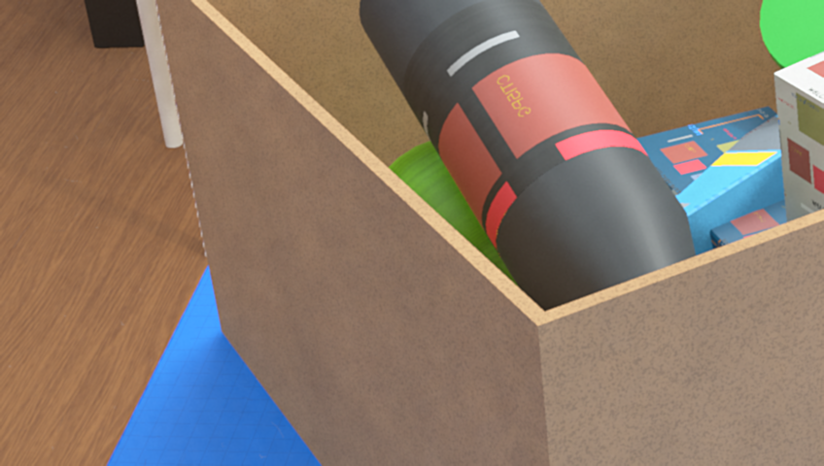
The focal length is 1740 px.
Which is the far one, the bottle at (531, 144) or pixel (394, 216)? bottle at (531, 144)
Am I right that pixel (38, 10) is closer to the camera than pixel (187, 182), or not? No.
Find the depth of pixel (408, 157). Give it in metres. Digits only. 0.65
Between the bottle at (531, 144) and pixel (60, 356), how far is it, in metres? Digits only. 1.87
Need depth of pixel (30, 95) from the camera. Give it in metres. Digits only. 3.09
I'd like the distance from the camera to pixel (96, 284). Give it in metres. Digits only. 2.50
